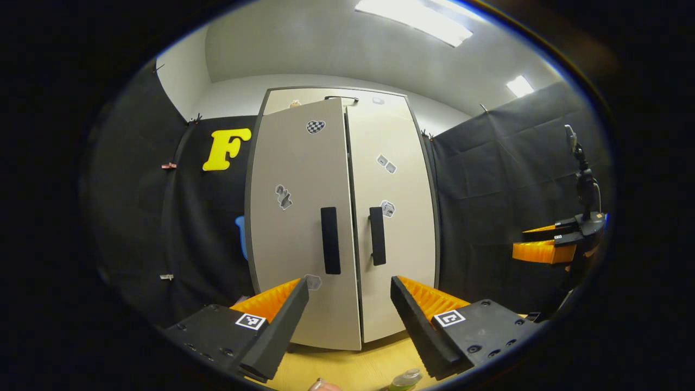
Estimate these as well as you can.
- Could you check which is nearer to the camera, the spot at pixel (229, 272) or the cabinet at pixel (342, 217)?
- the cabinet at pixel (342, 217)
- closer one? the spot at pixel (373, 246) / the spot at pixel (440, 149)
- the spot at pixel (373, 246)
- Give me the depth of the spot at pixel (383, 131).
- about 16.4 inches
